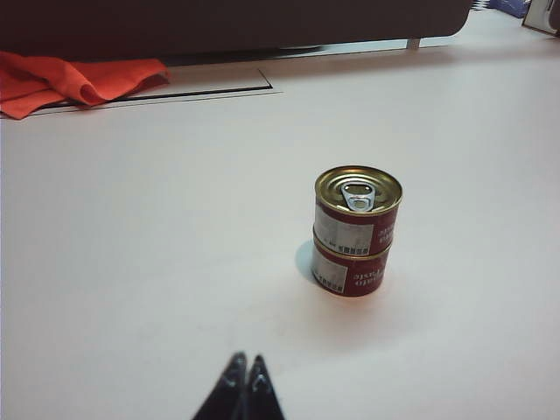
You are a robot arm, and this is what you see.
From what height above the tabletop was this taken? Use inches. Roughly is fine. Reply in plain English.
It's 8 in up.
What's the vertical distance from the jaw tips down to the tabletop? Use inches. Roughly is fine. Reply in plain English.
I'd estimate 5 in.
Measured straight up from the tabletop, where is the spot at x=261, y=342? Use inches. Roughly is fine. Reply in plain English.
It's 0 in up.
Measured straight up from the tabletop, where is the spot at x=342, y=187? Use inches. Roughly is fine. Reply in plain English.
Its height is 3 in.
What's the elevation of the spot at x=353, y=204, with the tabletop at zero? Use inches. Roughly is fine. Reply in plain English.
Its height is 3 in.
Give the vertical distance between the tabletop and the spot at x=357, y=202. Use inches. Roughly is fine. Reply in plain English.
Its height is 3 in.
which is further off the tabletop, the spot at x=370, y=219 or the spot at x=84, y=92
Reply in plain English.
The spot at x=370, y=219 is higher.
